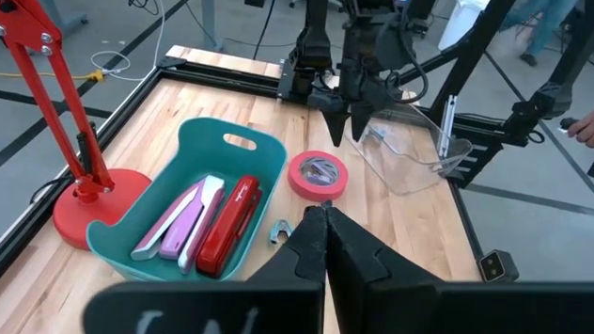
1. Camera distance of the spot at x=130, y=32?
The spot at x=130, y=32 sits about 8.8 feet away.
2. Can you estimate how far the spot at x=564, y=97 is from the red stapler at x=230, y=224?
~2.7 feet
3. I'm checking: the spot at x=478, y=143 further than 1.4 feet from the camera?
Yes
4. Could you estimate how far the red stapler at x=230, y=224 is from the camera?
I'd estimate 1.5 feet.
